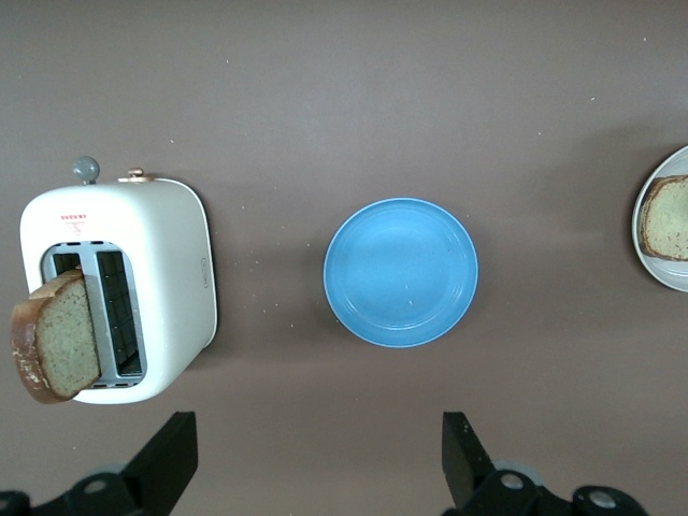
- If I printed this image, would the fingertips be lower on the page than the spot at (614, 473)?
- No.
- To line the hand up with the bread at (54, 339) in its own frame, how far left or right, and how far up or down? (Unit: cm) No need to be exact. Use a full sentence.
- The in-plane displacement from the gripper axis to the bread at (54, 339) amounts to 25cm to the left and 2cm down.
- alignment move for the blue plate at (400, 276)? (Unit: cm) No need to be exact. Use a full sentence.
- The planar move that aligns the end effector with the blue plate is 8cm to the right and 1cm up.
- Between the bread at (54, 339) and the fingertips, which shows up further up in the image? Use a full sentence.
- The bread at (54, 339) is further up in the image.
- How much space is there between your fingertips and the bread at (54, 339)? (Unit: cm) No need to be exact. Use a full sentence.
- The distance separating the bread at (54, 339) from the fingertips is 31cm.
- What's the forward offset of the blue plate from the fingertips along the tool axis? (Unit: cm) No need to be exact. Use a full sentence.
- The approach depth from the fingertips to the blue plate is about 39cm.
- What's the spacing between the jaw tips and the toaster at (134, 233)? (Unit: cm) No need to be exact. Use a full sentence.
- The toaster is located 31cm from the end effector's fingertips.
